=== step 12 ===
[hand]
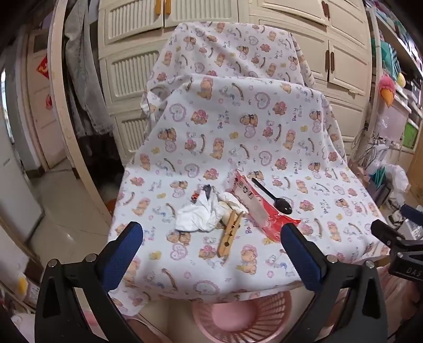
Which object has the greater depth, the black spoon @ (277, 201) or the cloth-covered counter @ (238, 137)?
The cloth-covered counter
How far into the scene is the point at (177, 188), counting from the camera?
Approximately 32.6 centimeters
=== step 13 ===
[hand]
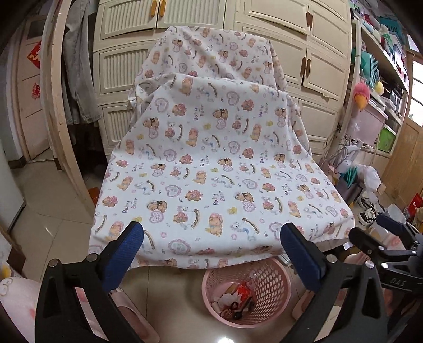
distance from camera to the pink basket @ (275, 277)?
Approximately 39.5 centimeters
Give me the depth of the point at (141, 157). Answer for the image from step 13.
Approximately 39.5 centimeters
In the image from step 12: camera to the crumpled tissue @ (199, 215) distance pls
Approximately 23.9 centimeters
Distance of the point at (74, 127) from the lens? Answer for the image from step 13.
Approximately 62.4 centimeters
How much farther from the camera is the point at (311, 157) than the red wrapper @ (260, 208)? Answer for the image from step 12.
Approximately 11.9 centimeters
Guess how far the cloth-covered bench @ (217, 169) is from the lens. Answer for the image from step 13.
Approximately 39.0 centimeters
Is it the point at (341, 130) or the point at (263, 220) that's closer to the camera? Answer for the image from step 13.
The point at (263, 220)
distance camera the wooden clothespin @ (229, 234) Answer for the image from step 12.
Approximately 21.1 centimeters
